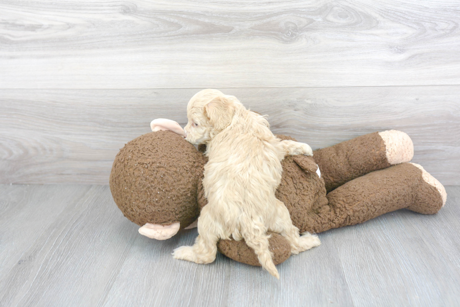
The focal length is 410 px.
The camera sees the brown plush toy at a depth of 66.7 centimeters.
Looking through the camera, the cream puppy is about 57.9 centimeters away.
Pixel (299,91) is at a depth of 75.3 centimeters.
Straight-line distance, the cream puppy @ (240,179) to the brown plush toy @ (302,187): 13.6 centimeters.
The depth gap between pixel (172,181) and the farther pixel (194,30) is 11.1 centimeters.
The photo places pixel (148,39) at a depth of 74.0 centimeters.
